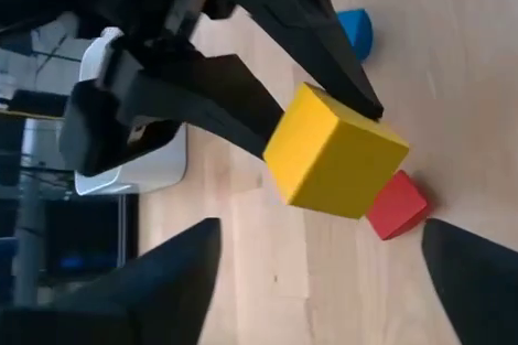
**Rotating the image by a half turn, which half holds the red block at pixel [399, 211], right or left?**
Left

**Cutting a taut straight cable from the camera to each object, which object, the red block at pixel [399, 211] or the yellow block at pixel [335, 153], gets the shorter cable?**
The yellow block

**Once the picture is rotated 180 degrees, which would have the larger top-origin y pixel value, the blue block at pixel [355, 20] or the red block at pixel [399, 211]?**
The blue block

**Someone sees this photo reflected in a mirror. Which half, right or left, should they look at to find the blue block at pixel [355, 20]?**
Left

